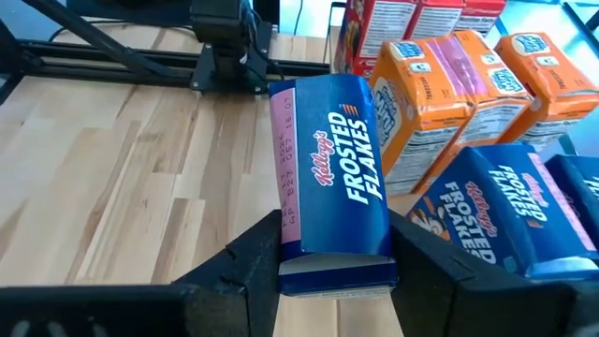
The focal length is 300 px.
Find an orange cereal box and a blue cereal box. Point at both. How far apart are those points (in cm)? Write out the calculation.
Orange cereal box: pixel (496, 90), depth ≈ 19.6 cm
Blue cereal box: pixel (338, 263), depth ≈ 8.6 cm
Gap across the image ≈ 13.9 cm
Depth gap = 19.6 - 8.6 = 11.0 cm
Total distance = √(gap across the image² + depth gap²) = √(13.9² + 11.0²) = 17.7 cm
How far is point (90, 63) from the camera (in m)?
0.548
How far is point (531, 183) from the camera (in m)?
0.153
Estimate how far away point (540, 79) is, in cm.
20.6
